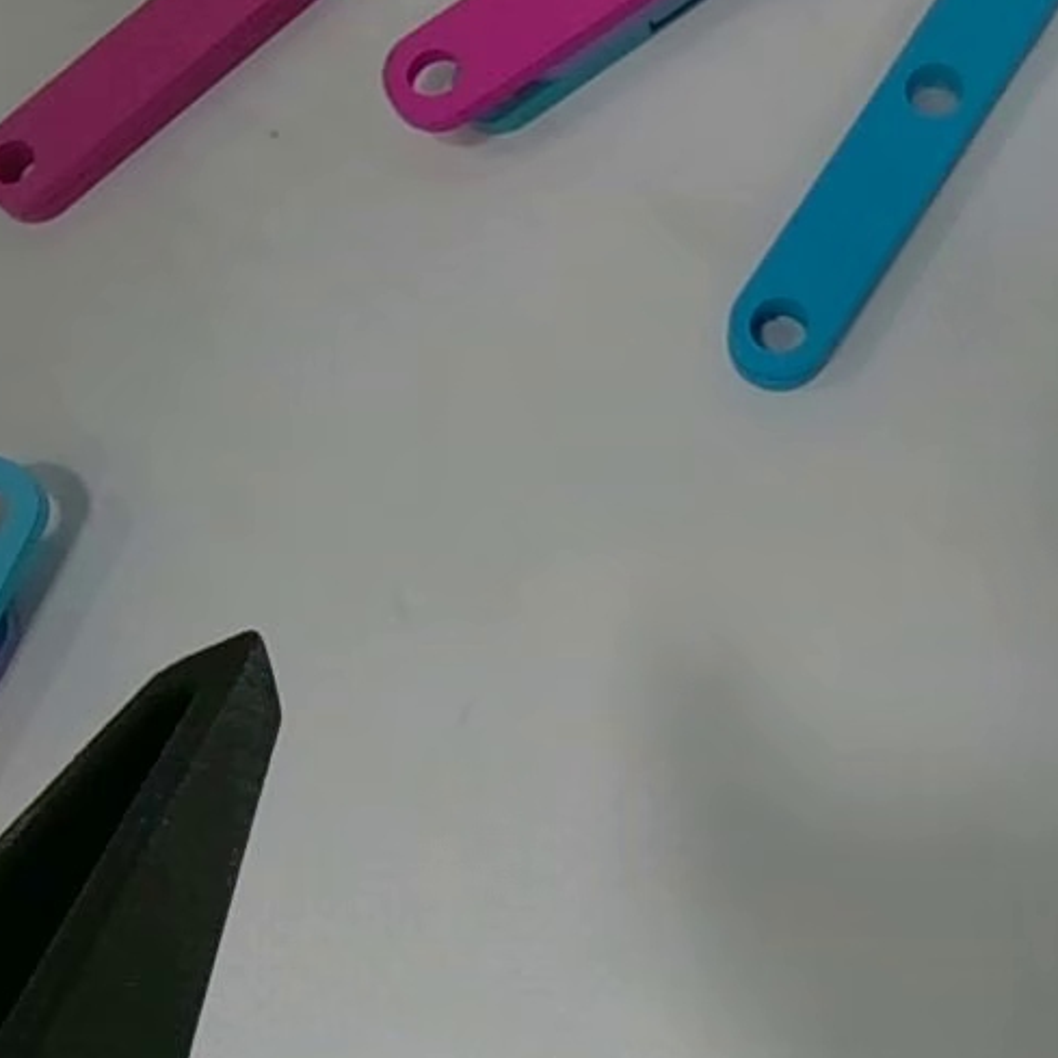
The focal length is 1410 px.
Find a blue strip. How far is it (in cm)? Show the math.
Pixel: (987, 20)
Endpoints: (862, 115), (949, 171)
Span in the image = √((949 − 862)² + (171 − 115)²) = 103 px
Actual span ≈ 1.8 cm
Distance = focal length × actual span / span in the image = 1410 × 1.8 / 103 = 24.6 cm
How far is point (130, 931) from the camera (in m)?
0.09
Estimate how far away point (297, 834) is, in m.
0.24
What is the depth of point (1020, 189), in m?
0.24
